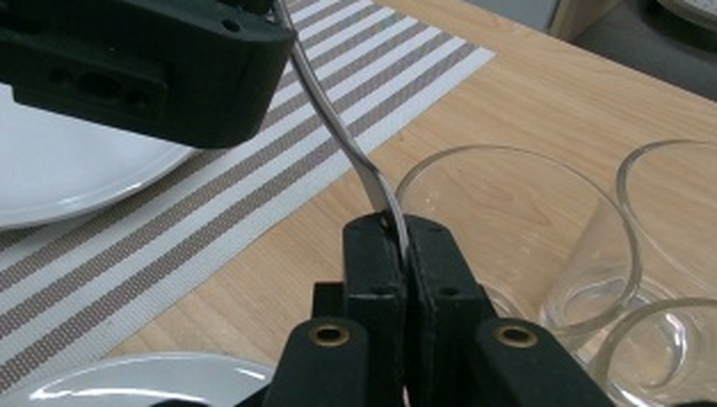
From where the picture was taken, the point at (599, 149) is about 12.2 inches away.
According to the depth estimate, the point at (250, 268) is 9.2 inches from the camera.
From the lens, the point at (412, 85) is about 13.6 inches away.
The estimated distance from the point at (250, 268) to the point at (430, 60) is 8.5 inches.
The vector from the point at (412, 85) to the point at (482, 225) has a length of 6.9 inches.
